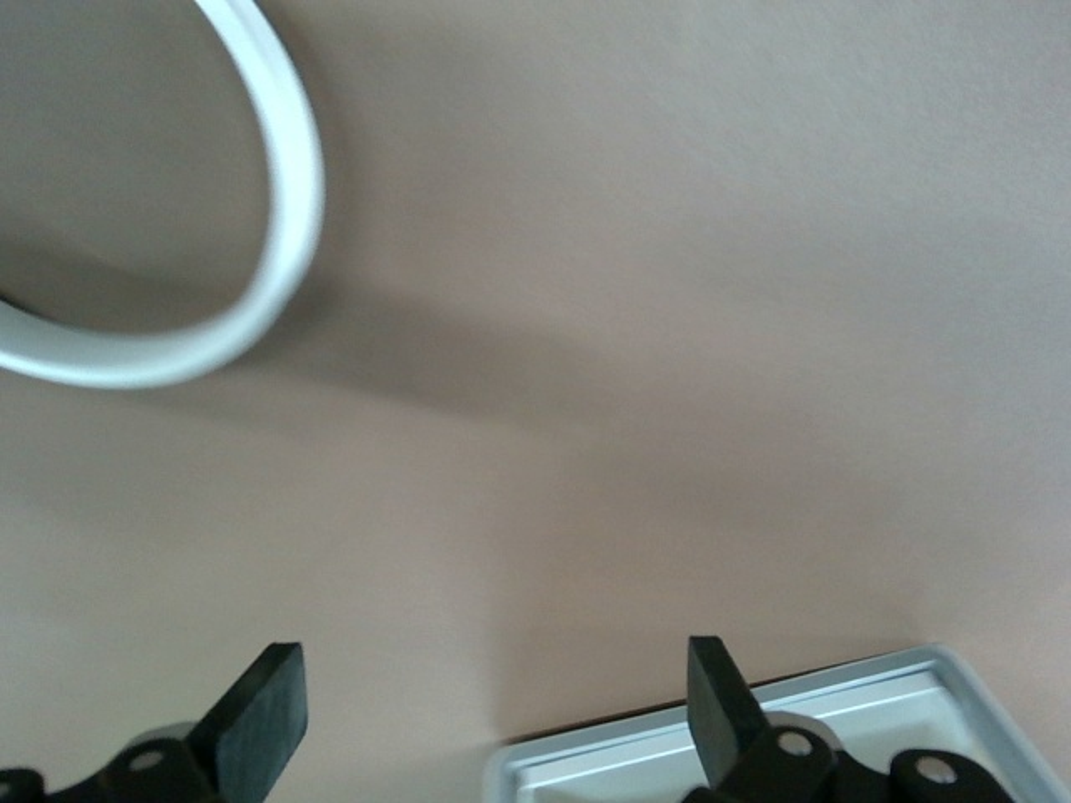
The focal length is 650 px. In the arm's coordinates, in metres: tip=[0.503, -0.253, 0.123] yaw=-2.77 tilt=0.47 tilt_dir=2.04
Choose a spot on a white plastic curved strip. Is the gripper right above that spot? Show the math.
White plastic curved strip: at (69, 355)
Where the gripper would land: (497, 394)
Error right in the image ~ -0.156 m
Error up in the image ~ 0.034 m
Image right, in the arm's axes = (cos(yaw), sin(yaw)) = (cos(-2.77), sin(-2.77)) = (-0.932, -0.363)
Image up, in the arm's axes = (-sin(yaw), cos(yaw)) = (0.363, -0.932)
Move = error right * image right + error up * image up = -0.156 * (-0.932, -0.363) + 0.034 * (0.363, -0.932) = (0.158, 0.025) m
New position = tip + move = (0.503, -0.253) + (0.158, 0.025) = (0.661, -0.228) m
Distance to move = sqrt(0.158**2 + 0.025**2) = 0.160 m
Lined up (within 0.02 m)? 0.160 >= 0.02, so no
